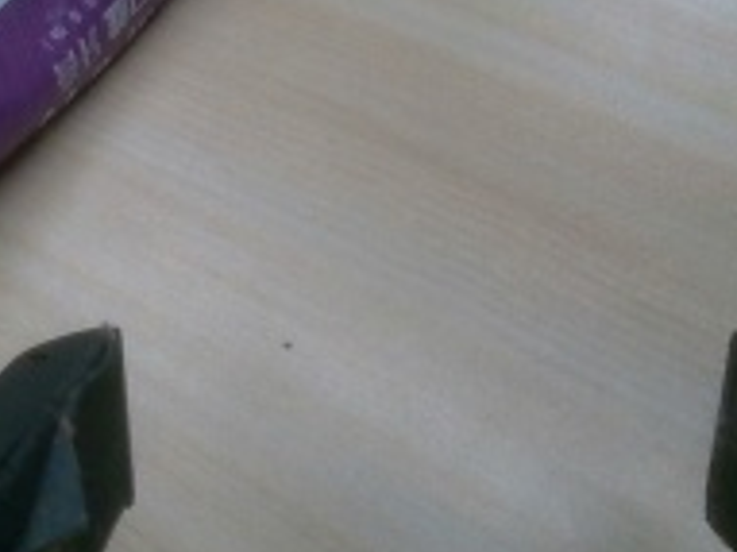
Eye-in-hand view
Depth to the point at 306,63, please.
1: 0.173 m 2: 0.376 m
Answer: 1
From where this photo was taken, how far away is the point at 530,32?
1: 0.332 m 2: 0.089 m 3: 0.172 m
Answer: 3
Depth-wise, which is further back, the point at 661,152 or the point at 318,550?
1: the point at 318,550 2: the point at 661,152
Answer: 2
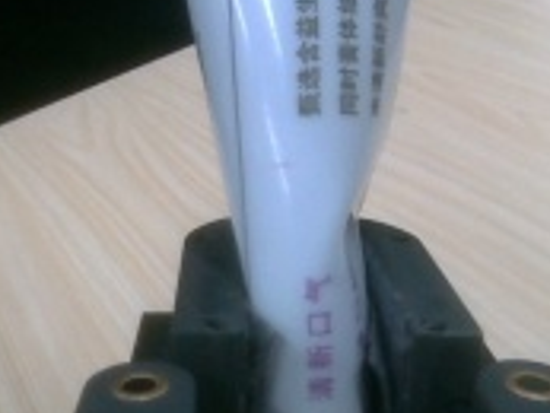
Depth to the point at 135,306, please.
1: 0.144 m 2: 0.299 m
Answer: 2
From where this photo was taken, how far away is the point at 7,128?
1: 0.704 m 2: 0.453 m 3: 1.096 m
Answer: 2
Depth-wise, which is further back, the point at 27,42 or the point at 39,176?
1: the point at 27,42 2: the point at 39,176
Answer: 1
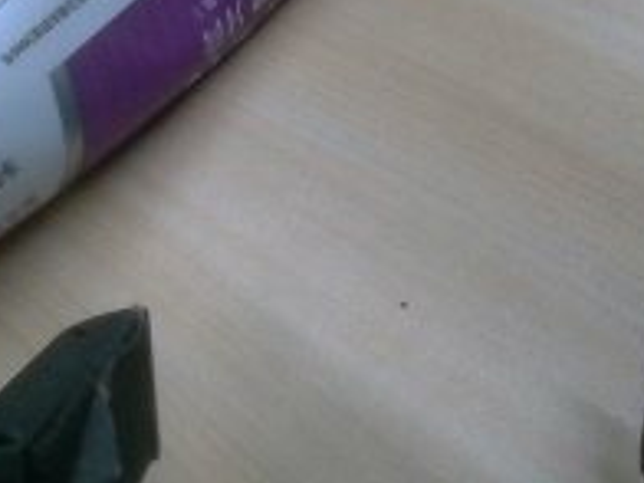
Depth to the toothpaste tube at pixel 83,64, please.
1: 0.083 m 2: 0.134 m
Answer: 2
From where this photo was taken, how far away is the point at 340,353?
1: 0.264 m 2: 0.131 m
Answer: 2
